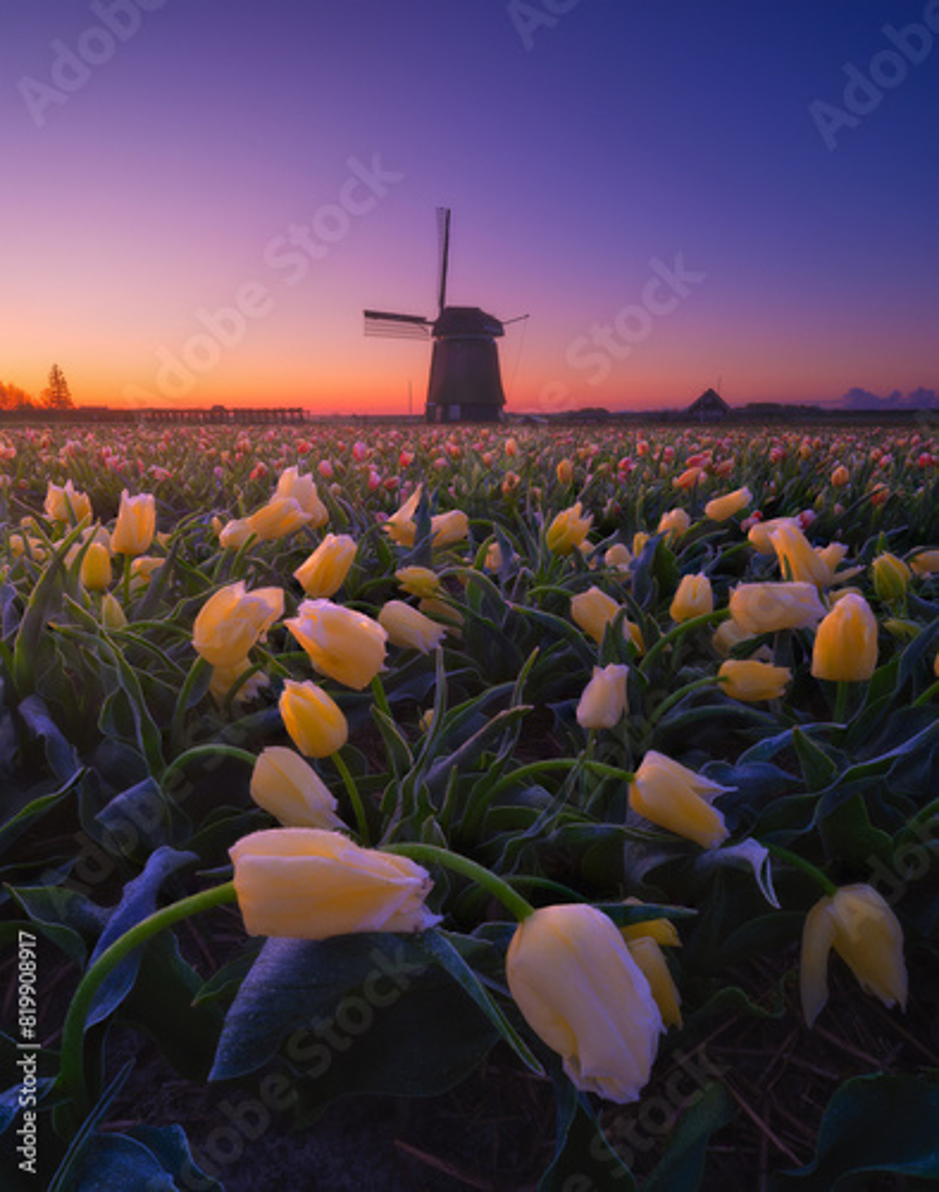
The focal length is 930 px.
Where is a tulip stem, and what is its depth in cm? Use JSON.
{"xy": [96, 981], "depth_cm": 28.0}
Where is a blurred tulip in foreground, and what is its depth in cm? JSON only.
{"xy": [585, 1000], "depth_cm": 27.7}
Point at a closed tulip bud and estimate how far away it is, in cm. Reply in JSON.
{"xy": [325, 885], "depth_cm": 26.9}
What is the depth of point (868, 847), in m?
0.416
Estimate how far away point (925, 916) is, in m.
0.419
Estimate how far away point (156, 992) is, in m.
0.356
